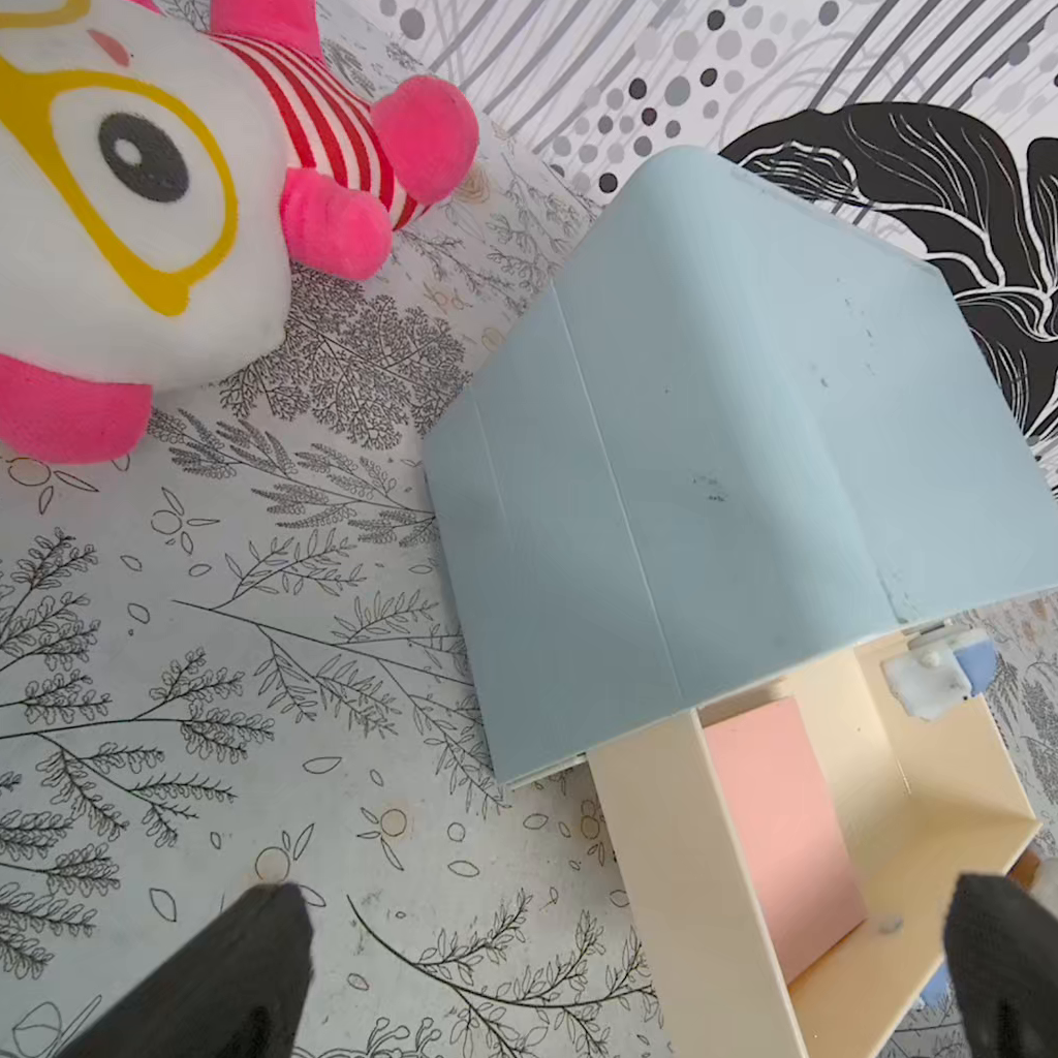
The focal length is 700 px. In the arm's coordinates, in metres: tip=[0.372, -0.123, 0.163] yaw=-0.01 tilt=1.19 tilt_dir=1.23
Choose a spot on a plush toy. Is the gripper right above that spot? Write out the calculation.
Plush toy: at (64, 170)
Going straight down, the gripper lands at: (277, 970)
Error right in the image ~ -0.114 m
Error up in the image ~ 0.151 m
Image right, in the arm's axes = (cos(yaw), sin(yaw)) = (cos(-0.01), sin(-0.01)) = (1.000, -0.010)
Image up, in the arm's axes = (-sin(yaw), cos(yaw)) = (0.010, 1.000)
Move = error right * image right + error up * image up = -0.114 * (1.000, -0.010) + 0.151 * (0.010, 1.000) = (-0.112, 0.152) m
Goal = tip + move = (0.372, -0.123) + (-0.112, 0.152) = (0.260, 0.029) m
Length of the move = sqrt((-0.112)**2 + 0.152**2) = 0.189 m
Lined up (within 0.02 m)? 0.189 >= 0.02, so no
